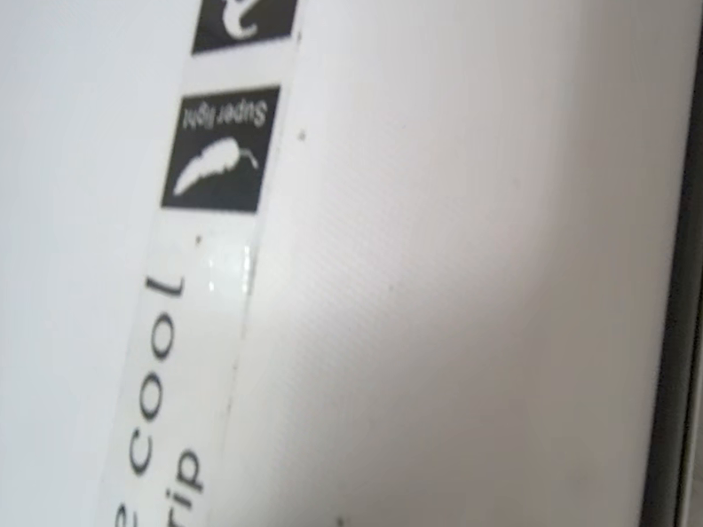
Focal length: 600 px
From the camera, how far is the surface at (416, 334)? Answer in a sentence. The depth at the surface at (416, 334) is 8.2 centimeters.
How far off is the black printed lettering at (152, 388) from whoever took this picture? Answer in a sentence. The z-distance from the camera to the black printed lettering at (152, 388) is 10.4 centimeters.
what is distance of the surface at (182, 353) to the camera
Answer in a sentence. The camera sees the surface at (182, 353) at a depth of 10.0 centimeters.
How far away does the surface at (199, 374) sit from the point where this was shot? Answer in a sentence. The camera sees the surface at (199, 374) at a depth of 9.6 centimeters.
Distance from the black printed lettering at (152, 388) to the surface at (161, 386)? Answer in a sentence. The distance separating the surface at (161, 386) and the black printed lettering at (152, 388) is roughly 0.3 centimeters.
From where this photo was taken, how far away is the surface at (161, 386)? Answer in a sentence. The surface at (161, 386) sits 10.3 centimeters from the camera.
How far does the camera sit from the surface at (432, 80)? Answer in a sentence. The distance from the camera to the surface at (432, 80) comes out to 8.5 centimeters.
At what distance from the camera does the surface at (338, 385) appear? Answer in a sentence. From where the picture was taken, the surface at (338, 385) is about 8.4 centimeters away.
